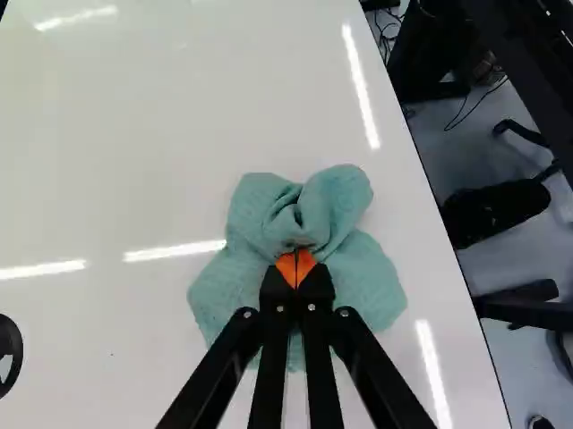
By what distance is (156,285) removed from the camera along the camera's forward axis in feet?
0.71

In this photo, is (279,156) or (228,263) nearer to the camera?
(228,263)

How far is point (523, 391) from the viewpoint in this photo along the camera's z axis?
2.736 feet

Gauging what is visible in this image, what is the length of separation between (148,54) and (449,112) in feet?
4.73

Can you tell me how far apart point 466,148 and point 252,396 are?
1442 millimetres

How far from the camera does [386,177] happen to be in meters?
0.24

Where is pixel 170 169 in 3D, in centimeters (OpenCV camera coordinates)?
(-14.5, -6.4, 24.8)

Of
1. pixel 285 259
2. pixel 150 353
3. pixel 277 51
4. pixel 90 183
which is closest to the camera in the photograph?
pixel 285 259

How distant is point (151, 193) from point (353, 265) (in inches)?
9.13

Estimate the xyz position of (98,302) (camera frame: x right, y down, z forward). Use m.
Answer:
(-0.200, 0.080, 0.213)

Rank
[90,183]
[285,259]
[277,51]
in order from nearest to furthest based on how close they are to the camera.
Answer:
[285,259] < [90,183] < [277,51]

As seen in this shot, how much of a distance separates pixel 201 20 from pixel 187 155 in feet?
0.74

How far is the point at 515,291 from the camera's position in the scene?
89.6 cm

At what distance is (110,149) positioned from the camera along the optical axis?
25.5 cm

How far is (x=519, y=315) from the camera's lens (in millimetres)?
699

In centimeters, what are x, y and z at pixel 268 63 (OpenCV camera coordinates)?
(-3.6, -21.7, 28.4)

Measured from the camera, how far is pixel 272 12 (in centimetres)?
30.6

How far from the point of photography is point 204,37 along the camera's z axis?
0.30m

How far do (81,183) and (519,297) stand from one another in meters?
1.30

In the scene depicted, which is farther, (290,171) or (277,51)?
(277,51)

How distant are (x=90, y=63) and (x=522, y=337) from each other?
1579 mm

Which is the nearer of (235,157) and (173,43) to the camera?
(235,157)

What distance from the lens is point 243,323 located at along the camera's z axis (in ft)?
0.39
